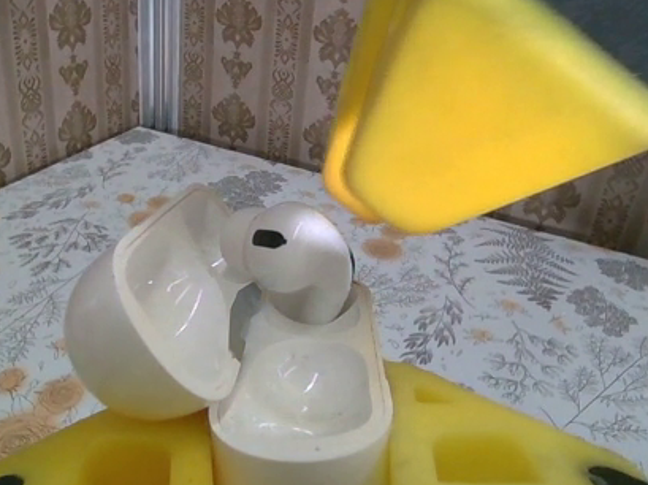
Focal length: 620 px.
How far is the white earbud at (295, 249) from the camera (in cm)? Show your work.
Physical span ≈ 1.5 cm
Opposite edges: (264, 292), (321, 215)
Span in pixels = sqrt((321 - 264)^2 + (292 - 215)^2) = 96 px
Distance from the camera = focal length * physical span / span in pixels = 620 * 1.5 / 96 = 9.7 cm
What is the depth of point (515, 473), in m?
0.07
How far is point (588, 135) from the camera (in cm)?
7.4
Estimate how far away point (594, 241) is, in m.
0.72
